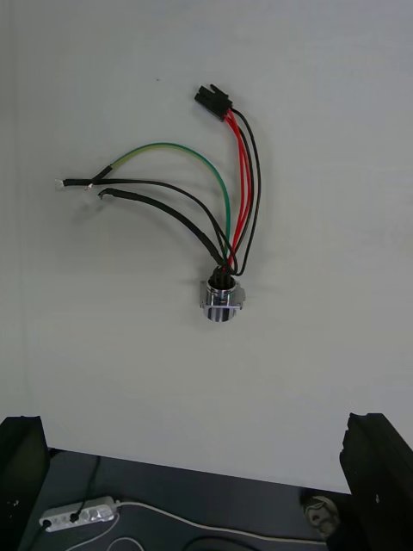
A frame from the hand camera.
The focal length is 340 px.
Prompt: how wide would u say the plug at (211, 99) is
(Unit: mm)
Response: 17 millimetres

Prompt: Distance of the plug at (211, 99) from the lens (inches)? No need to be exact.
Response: 9 inches

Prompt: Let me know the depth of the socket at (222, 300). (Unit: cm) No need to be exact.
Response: 25 centimetres

